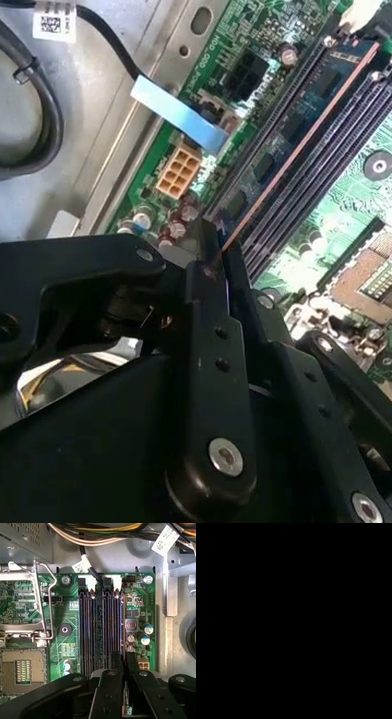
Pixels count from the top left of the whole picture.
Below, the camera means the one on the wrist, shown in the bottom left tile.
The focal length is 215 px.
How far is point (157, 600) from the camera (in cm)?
20.0
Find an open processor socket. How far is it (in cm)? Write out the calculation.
Pixel: (18, 668)
Edges: (0, 672), (46, 671)
Span in the image = √((46 − 0)² + (672 − 671)²) = 46 px
True span ≈ 4.1 cm
Distance = focal length × true span ÷ span in the image = 215 × 4.1 ÷ 46 = 19.2 cm
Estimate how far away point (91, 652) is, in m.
0.19
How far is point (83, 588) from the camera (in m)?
0.17
